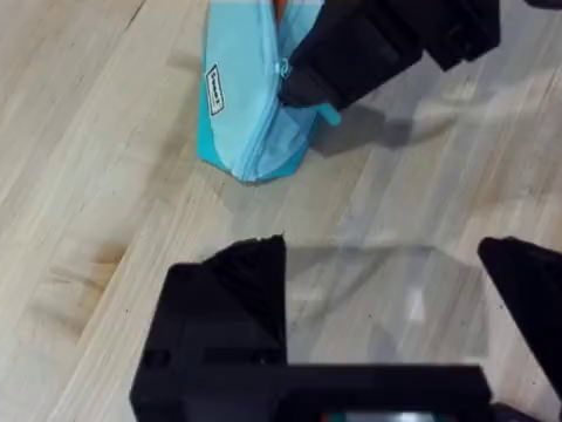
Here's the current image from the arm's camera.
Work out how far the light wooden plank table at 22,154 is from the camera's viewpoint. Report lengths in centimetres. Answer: around 34 centimetres
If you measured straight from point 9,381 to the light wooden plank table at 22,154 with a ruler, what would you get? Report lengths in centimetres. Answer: around 17 centimetres
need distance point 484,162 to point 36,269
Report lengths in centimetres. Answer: around 35 centimetres
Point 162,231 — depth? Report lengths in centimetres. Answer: around 33 centimetres
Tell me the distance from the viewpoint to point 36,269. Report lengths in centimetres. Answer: around 33 centimetres
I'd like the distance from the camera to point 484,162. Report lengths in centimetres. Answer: around 33 centimetres
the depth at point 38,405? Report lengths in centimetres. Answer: around 31 centimetres
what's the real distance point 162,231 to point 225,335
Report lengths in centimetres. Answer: around 20 centimetres
